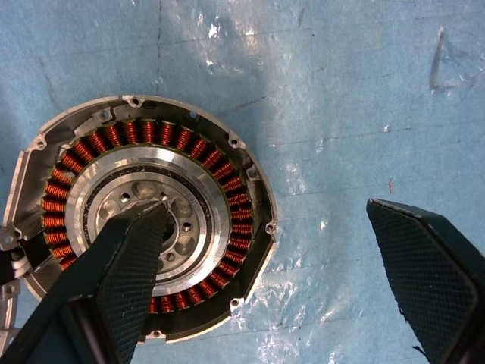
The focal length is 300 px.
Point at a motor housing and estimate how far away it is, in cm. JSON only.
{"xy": [258, 214], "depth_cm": 11.9}
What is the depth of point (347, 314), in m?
0.157
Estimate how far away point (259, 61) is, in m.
0.120
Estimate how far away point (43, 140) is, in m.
0.099
